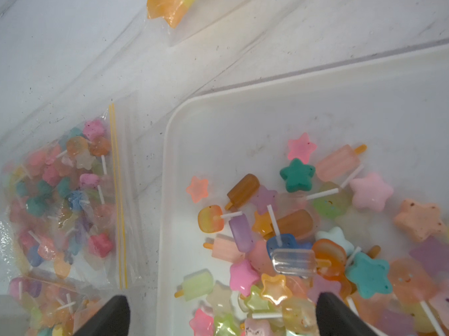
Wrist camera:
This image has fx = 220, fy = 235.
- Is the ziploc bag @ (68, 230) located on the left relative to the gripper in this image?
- yep
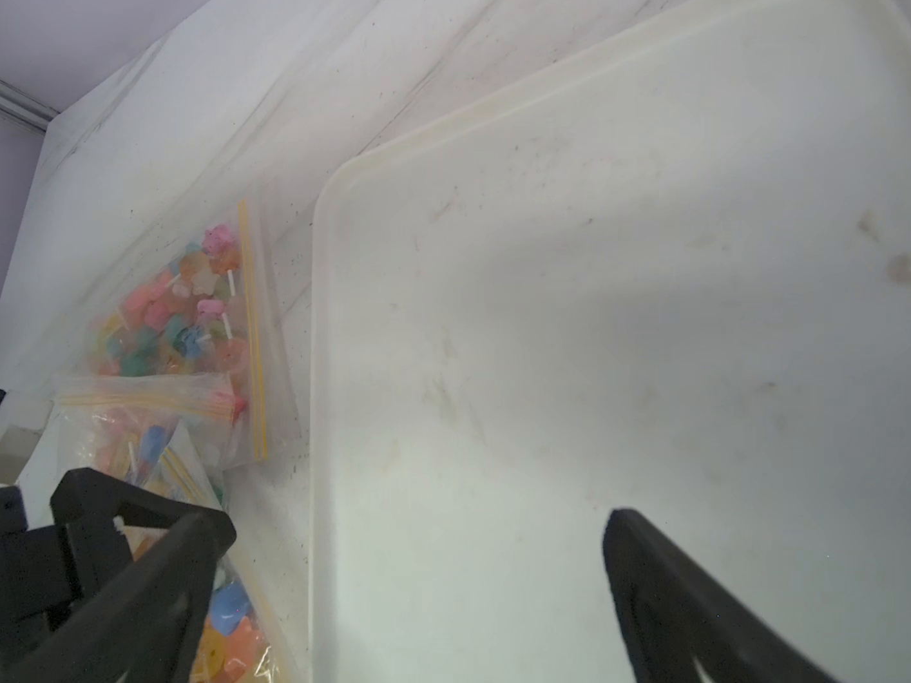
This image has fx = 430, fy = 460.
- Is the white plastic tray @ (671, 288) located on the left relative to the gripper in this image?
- nope
